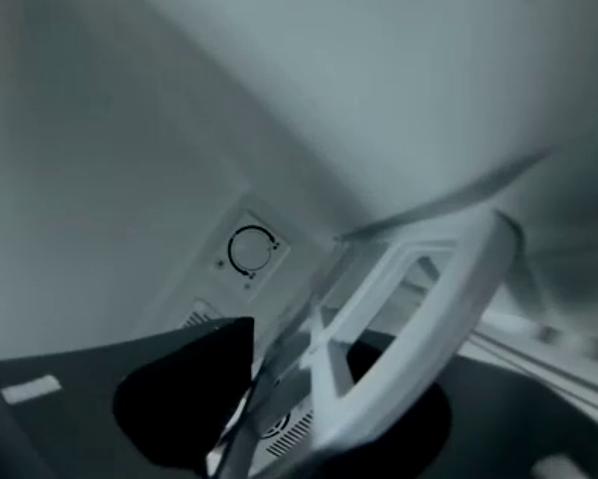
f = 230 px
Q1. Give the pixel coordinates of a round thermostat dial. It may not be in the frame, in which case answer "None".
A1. (251, 250)

